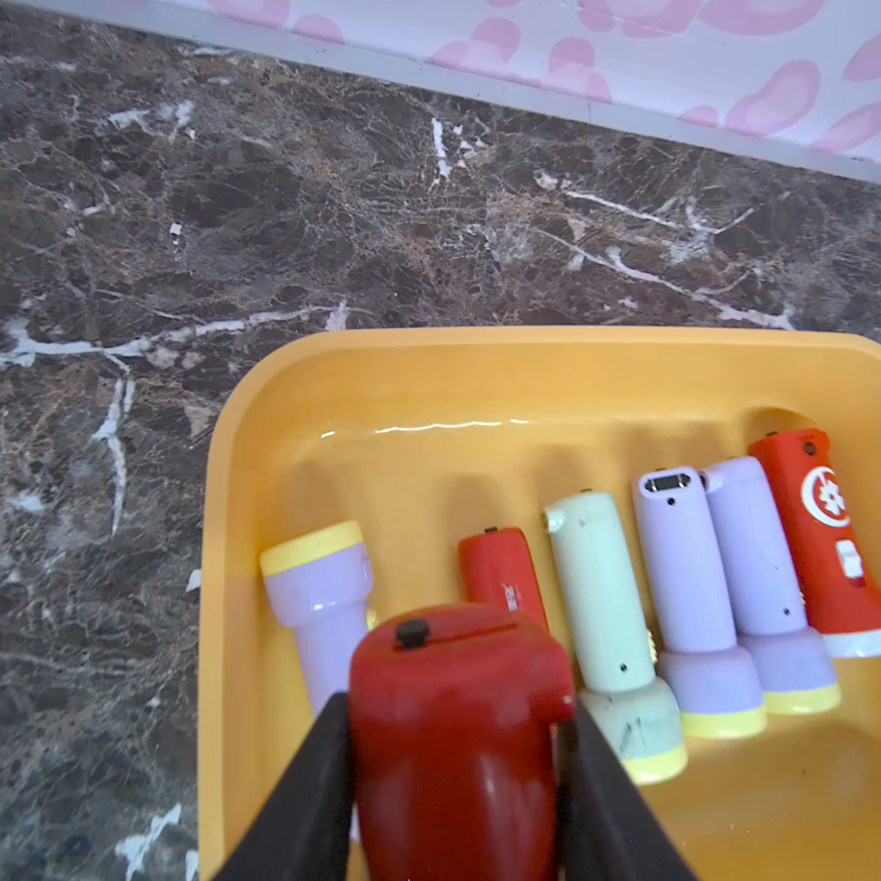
The real width of the lilac flashlight at column 786, row 647 is roughly 0.035 m.
